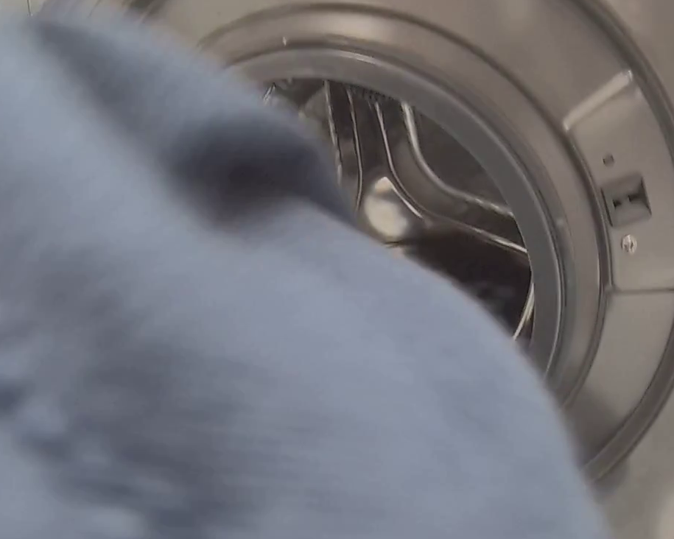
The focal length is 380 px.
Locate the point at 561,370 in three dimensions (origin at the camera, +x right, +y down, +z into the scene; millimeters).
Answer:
(130, 55, 198)

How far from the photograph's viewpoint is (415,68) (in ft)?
0.56

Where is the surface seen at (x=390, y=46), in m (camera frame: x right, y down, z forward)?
(0.026, -0.109, 0.172)

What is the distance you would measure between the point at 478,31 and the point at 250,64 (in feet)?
0.38

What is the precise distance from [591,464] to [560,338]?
4.21 inches

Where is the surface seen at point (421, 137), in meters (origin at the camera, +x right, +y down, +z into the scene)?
(0.102, -0.159, 0.446)

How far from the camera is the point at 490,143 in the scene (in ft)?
0.56

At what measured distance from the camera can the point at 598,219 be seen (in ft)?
0.55

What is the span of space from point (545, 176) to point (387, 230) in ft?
1.09

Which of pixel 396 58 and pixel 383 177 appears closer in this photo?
pixel 396 58

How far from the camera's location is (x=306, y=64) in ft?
0.60

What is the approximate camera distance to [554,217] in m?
0.17

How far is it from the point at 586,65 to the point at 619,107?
2.3 cm

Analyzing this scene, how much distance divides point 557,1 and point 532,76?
3.6cm

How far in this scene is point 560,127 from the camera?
6.33 inches

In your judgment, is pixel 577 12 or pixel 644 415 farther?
pixel 644 415

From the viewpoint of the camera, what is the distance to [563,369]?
0.20 meters

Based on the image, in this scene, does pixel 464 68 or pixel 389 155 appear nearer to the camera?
pixel 464 68

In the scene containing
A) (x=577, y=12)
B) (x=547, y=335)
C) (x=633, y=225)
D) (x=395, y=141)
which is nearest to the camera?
(x=577, y=12)

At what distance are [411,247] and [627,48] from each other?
38.0 cm

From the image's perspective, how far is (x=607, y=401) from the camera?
19.4cm

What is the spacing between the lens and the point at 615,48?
0.14m

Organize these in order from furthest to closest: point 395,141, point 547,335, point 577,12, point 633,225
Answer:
point 395,141
point 547,335
point 633,225
point 577,12
